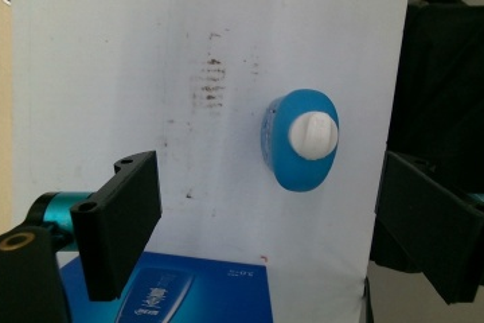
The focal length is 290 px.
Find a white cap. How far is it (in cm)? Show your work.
Location: (313, 131)
Endpoints: (297, 152), (330, 118)
Size in the image = √((330 − 297)² + (152 − 118)²) = 47 px
Actual size ≈ 3.1 cm
Depth = focal length × actual size ÷ size in the image = 290 × 3.1 ÷ 47 = 19.1 cm
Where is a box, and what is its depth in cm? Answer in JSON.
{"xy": [183, 290], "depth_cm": 32.2}
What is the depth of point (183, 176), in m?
0.395
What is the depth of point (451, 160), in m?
0.386
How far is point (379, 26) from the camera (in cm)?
37.0
